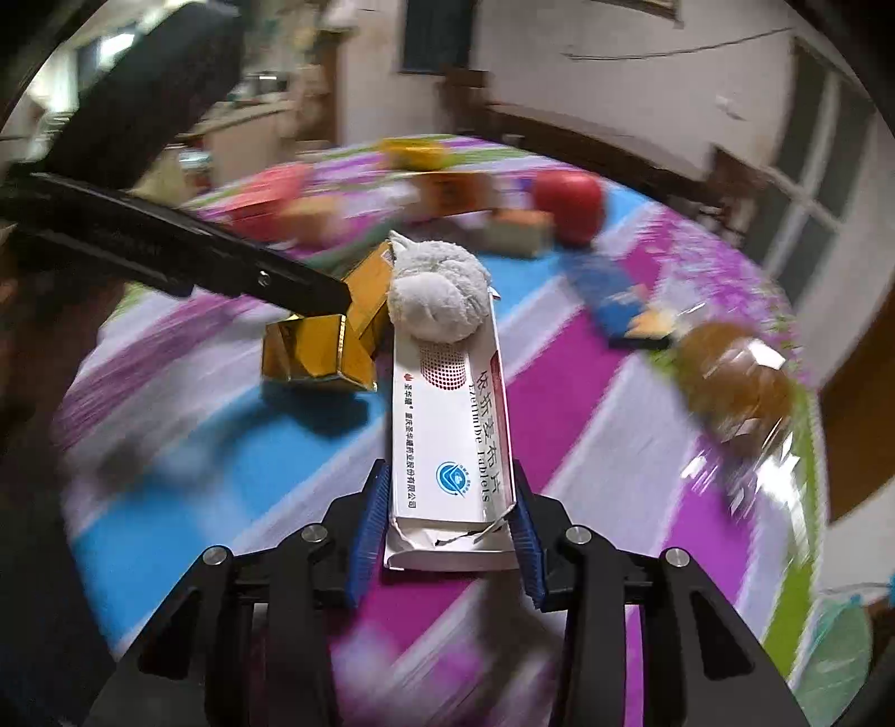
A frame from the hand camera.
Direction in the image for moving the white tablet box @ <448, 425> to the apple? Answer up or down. up
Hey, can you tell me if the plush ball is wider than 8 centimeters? no
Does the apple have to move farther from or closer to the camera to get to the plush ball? closer
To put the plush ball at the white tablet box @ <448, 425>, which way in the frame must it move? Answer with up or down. down
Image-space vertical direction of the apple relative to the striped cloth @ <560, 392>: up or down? up
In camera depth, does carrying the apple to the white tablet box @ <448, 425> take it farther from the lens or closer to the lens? closer
